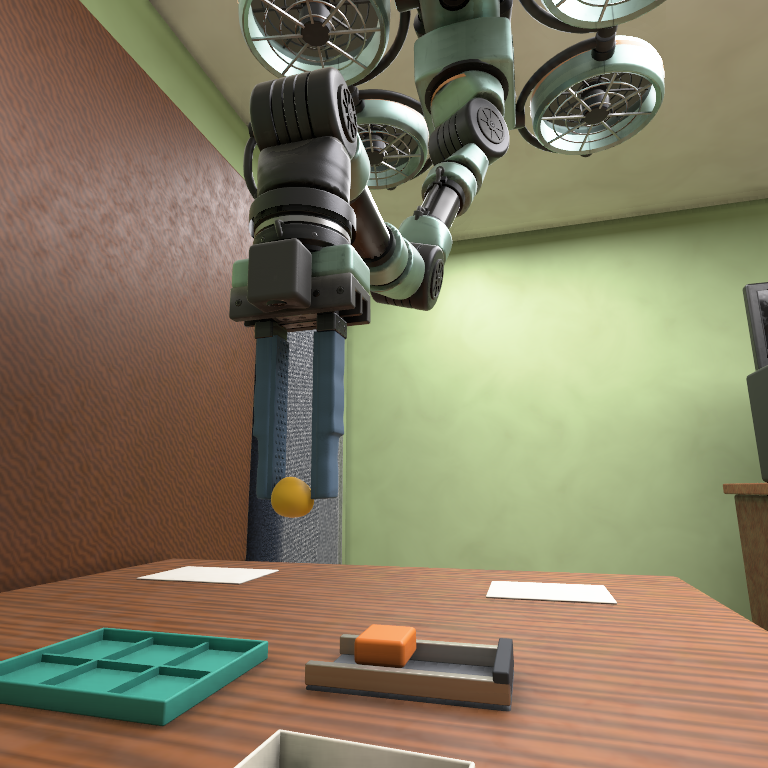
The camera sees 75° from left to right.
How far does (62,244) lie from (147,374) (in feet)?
1.347

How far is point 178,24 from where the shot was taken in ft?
6.246

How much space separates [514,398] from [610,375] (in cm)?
59.5

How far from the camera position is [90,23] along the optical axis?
1.353 metres

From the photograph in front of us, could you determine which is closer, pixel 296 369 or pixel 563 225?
pixel 296 369

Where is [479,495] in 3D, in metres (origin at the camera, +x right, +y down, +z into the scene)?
(0.606, 0.708, 3.195)

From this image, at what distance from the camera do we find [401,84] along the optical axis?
2193mm

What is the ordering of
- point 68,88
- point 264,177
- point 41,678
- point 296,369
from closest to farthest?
point 264,177 < point 41,678 < point 68,88 < point 296,369

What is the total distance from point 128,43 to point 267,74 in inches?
23.43

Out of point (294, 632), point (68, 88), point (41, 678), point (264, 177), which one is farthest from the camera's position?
point (68, 88)

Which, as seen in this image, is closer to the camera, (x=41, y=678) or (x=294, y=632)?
(x=41, y=678)

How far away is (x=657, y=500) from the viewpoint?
2.920 m

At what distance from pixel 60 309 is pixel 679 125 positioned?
2.763 meters

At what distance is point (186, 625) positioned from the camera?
0.741 meters

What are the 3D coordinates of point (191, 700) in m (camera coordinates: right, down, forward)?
(-0.175, 0.288, 0.458)

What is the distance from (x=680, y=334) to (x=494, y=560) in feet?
5.854

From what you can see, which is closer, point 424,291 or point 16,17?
point 424,291

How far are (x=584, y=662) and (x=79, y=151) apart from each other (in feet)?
5.054

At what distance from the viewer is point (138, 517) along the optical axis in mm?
1410

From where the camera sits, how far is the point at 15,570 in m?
1.066

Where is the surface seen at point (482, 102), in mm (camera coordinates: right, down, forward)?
(147, -419, 749)

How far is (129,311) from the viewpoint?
1425 mm

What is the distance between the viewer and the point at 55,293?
1.200m
